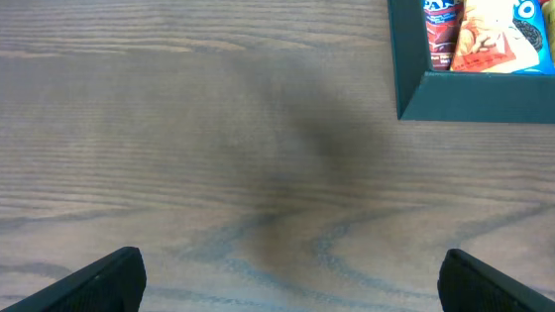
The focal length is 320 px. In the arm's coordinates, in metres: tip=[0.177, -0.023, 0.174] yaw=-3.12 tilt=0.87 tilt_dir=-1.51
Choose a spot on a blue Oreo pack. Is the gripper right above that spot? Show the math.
Blue Oreo pack: at (527, 9)
Where the gripper would land: (295, 282)
Offset right in the picture ~ 0.199 m
Offset up in the picture ~ 0.216 m
Picture right, in the arm's axes = (cos(yaw), sin(yaw)) = (cos(-3.12), sin(-3.12)) = (-1.000, -0.022)
Picture up, in the arm's axes = (-sin(yaw), cos(yaw)) = (0.022, -1.000)
Move = offset right * picture right + offset up * picture up = 0.199 * (-1.000, -0.022) + 0.216 * (0.022, -1.000) = (-0.194, -0.220) m
Goal = tip + move = (0.177, -0.023) + (-0.194, -0.220) = (-0.017, -0.243) m
Length of the move = sqrt((-0.194)**2 + (-0.220)**2) = 0.293 m
Lined up (within 0.02 m)? 0.293 >= 0.02, so no
